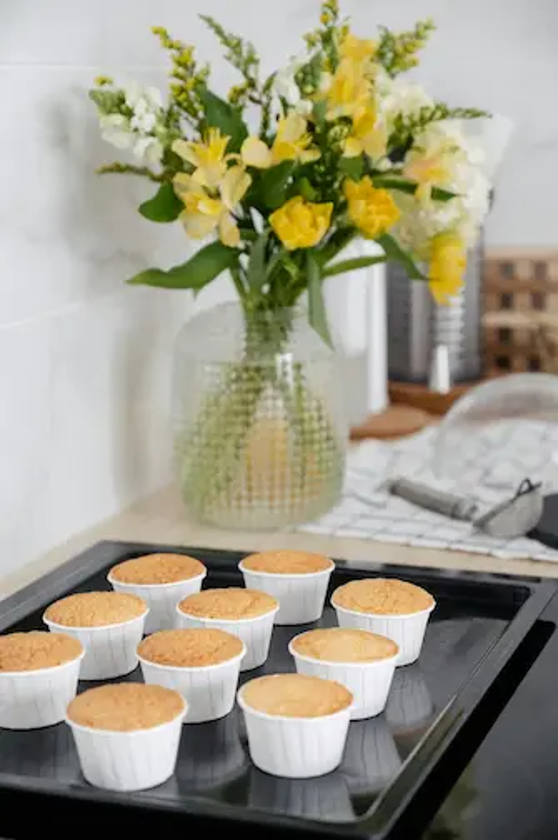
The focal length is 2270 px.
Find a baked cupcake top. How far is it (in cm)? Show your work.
Pixel: (125, 707)
Edge pixels: (67, 712), (184, 704)
Span in the image = √((184 - 67)² + (712 - 704)²) = 117 px
Physical span ≈ 7.3 cm
Depth = focal length · physical span / span in the image = 2270 · 7.3 / 117 = 141.6 cm
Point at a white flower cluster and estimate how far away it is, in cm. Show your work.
Pixel: (455, 182)
Edge pixels: (425, 255), (458, 124)
Span in the image = √((458 - 425)² + (255 - 124)²) = 135 px
Physical span ≈ 11.5 cm
Depth = focal length · physical span / span in the image = 2270 · 11.5 / 135 = 193.4 cm
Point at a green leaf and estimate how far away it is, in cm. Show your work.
Pixel: (190, 269)
Edge pixels: (130, 284), (237, 255)
Span in the image = √((237 - 130)² + (284 - 255)²) = 111 px
Physical span ≈ 9.2 cm
Depth = focal length · physical span / span in the image = 2270 · 9.2 / 111 = 188.1 cm
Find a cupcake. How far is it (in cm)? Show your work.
Pixel: (127, 734)
Edge pixels: (75, 740), (180, 729)
Span in the image = √((180 - 75)² + (740 - 729)²) = 106 px
Physical span ≈ 6.5 cm
Depth = focal length · physical span / span in the image = 2270 · 6.5 / 106 = 139.2 cm
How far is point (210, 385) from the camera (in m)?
1.942
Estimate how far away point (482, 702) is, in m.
1.518
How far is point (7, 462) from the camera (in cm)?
184.2
